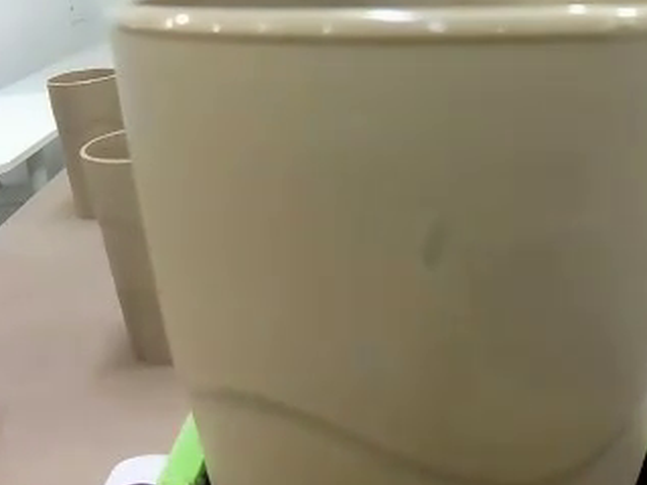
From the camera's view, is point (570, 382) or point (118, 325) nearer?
point (570, 382)

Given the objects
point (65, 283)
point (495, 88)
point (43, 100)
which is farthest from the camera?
point (43, 100)

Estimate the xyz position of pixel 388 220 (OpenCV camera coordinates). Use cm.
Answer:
(0.6, -0.2, 6.4)

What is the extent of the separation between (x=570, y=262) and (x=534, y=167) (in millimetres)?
11

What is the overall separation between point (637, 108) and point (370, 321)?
0.103ft

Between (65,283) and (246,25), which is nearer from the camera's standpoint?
(246,25)

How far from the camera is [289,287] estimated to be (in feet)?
0.230

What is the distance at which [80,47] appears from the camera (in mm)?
3255

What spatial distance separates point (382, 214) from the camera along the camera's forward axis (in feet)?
0.209

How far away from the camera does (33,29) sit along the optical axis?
2.735 metres

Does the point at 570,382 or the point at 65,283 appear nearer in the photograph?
the point at 570,382

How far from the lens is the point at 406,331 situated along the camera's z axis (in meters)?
0.069

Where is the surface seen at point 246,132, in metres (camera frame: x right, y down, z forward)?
(-0.007, -0.010, 0.064)

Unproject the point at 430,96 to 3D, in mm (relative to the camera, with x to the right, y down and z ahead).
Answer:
(9, -12, 58)

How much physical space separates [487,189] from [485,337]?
0.016 m

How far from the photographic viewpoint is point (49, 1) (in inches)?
113.59

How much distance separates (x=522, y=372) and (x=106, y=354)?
51.4 centimetres

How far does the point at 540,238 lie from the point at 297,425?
3.3cm

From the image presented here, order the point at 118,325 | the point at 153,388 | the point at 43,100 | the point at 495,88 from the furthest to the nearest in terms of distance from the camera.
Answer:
the point at 43,100, the point at 118,325, the point at 153,388, the point at 495,88

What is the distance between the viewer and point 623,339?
0.074 m

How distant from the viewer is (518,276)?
6.6 cm

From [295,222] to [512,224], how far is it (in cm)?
1.9

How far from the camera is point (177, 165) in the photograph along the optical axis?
72 mm
